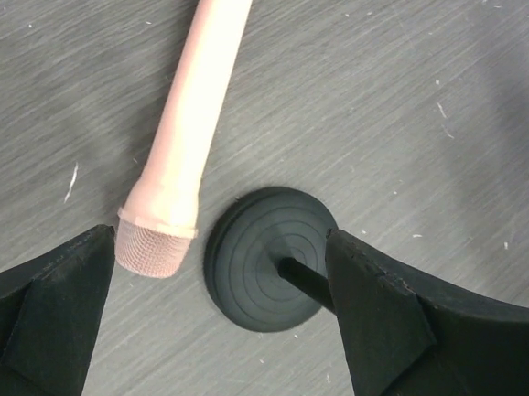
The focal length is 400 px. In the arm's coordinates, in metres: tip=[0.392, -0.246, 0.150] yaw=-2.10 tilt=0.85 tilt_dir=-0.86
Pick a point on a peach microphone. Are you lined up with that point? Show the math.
Peach microphone: at (158, 212)
Spot straight below the gripper: (169, 205)
Offset right in the image ~ -0.006 m
Offset up in the image ~ -0.004 m
Image right, in the arm's axes = (cos(yaw), sin(yaw)) = (cos(-2.10), sin(-2.10)) = (-0.505, -0.863)
Image up, in the arm's axes = (-sin(yaw), cos(yaw)) = (0.863, -0.505)
Move = offset right * image right + offset up * image up = -0.006 * (-0.505, -0.863) + (-0.004) * (0.863, -0.505) = (0.000, 0.007) m
Goal = tip + move = (0.392, -0.246) + (0.000, 0.007) = (0.392, -0.239) m
Distance to move = sqrt(0.000**2 + 0.007**2) = 0.007 m
Lined up (within 0.02 m)? 0.007 < 0.02, so yes
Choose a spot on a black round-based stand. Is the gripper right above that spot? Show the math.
Black round-based stand: at (277, 221)
Spot straight below the gripper: (169, 205)
Offset right in the image ~ 0.085 m
Offset up in the image ~ -0.019 m
Image right, in the arm's axes = (cos(yaw), sin(yaw)) = (cos(-2.10), sin(-2.10)) = (-0.505, -0.863)
Image up, in the arm's axes = (-sin(yaw), cos(yaw)) = (0.863, -0.505)
Move = offset right * image right + offset up * image up = 0.085 * (-0.505, -0.863) + (-0.019) * (0.863, -0.505) = (-0.059, -0.064) m
Goal = tip + move = (0.392, -0.246) + (-0.059, -0.064) = (0.333, -0.310) m
Distance to move = sqrt((-0.059)**2 + (-0.064)**2) = 0.087 m
Lined up (within 0.02 m)? 0.087 >= 0.02, so no
